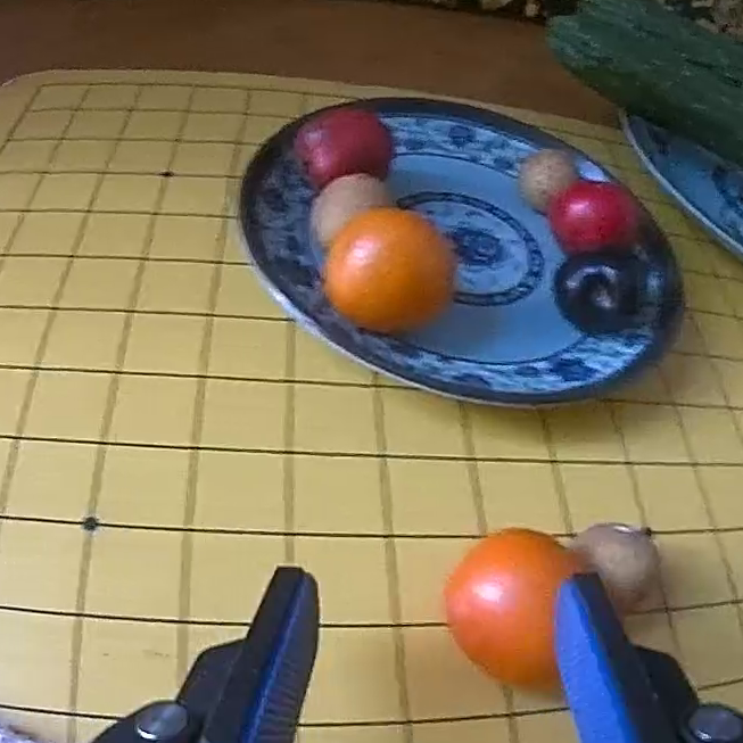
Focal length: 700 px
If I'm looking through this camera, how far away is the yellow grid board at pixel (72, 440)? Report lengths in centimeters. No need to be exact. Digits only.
16
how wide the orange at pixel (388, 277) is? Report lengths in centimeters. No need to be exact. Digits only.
3
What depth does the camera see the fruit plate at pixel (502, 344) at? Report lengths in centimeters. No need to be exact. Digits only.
20
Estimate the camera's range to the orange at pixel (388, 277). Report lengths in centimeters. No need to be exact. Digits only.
17
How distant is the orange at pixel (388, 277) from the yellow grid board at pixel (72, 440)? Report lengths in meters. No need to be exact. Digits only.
0.09
